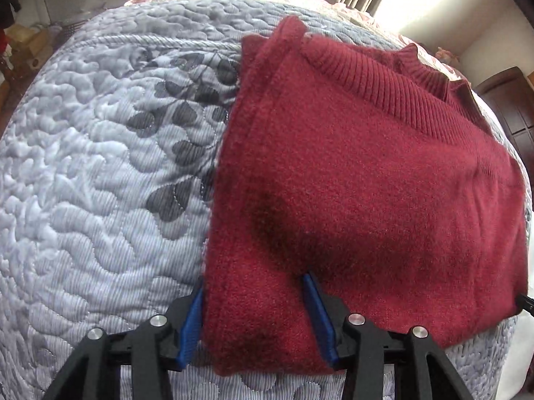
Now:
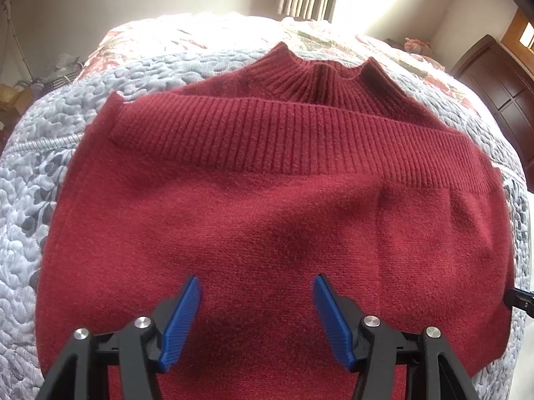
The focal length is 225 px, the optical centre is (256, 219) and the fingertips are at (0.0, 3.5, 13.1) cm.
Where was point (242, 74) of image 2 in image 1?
[394, 56]
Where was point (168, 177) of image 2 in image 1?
[369, 112]
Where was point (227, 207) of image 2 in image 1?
[415, 151]
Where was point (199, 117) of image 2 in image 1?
[380, 76]
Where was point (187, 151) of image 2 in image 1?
[379, 98]
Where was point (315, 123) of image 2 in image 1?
[444, 111]
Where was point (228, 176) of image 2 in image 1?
[409, 129]
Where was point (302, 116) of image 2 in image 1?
[437, 104]
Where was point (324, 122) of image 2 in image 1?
[447, 113]
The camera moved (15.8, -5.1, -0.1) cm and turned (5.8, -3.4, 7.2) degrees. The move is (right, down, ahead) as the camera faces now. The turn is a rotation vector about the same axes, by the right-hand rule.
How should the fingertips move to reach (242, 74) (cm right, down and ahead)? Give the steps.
In image 1: (394, 56)
Lens distortion: too large to triangulate
Depth ≈ 18.0 cm
Right of the camera ≈ -1.4 cm
Down from the camera ≈ -13.7 cm
Offset = (right, down, depth) - fingertips = (-1.4, -13.7, 18.0) - (0.0, 3.5, 13.1) = (-1.4, -17.2, 4.9) cm
Would closing now pinch that exact spot? no
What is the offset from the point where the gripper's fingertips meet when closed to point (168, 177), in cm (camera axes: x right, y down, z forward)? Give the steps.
In image 1: (369, 112)
Lens distortion: too large to triangulate
Depth ≈ 15.8 cm
Right of the camera ≈ -6.6 cm
Down from the camera ≈ -3.2 cm
Offset = (right, down, depth) - fingertips = (-6.6, -3.2, 15.8) - (0.0, 3.5, 13.1) = (-6.6, -6.7, 2.7) cm
Would closing now pinch that exact spot? no
